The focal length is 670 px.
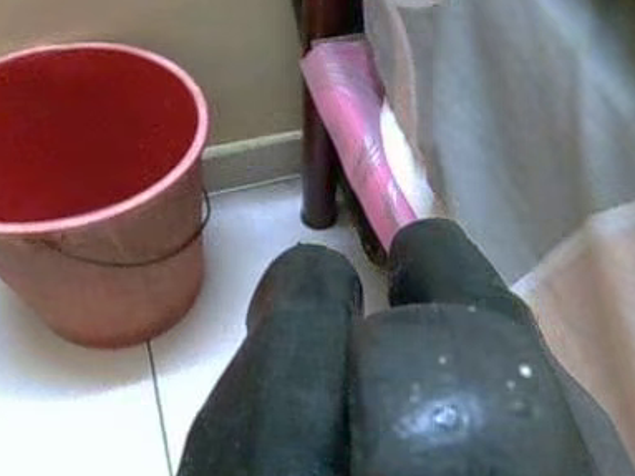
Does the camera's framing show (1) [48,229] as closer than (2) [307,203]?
Yes

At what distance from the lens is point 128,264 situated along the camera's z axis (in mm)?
708

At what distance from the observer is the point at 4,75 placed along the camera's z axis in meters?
0.745

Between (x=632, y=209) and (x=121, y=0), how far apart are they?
2.001 feet

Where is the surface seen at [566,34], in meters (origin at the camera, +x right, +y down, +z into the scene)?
(0.130, -0.107, 0.353)

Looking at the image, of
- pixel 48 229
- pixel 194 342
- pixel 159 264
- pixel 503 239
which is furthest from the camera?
pixel 194 342

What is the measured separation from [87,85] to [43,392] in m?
0.366

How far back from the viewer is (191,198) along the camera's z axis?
722mm

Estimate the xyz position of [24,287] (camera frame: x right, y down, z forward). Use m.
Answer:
(-0.314, 0.053, 0.735)

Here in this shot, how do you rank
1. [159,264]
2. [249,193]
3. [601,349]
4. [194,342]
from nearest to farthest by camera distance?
1. [601,349]
2. [159,264]
3. [194,342]
4. [249,193]

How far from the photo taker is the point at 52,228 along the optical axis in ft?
2.023

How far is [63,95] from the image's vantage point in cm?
78.7

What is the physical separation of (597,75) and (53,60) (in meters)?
0.610

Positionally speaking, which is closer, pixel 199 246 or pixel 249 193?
pixel 199 246

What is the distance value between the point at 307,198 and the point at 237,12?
0.255 m

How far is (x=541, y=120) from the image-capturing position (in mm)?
379

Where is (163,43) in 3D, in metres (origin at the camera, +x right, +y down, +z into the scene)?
(-0.180, -0.228, 0.801)

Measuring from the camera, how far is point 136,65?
74.9cm

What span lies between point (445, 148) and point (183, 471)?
1.417 feet

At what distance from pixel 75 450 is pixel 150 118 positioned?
387mm

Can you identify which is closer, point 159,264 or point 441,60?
point 441,60

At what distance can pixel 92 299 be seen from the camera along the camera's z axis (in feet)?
2.440

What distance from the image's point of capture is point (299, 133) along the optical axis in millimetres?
962
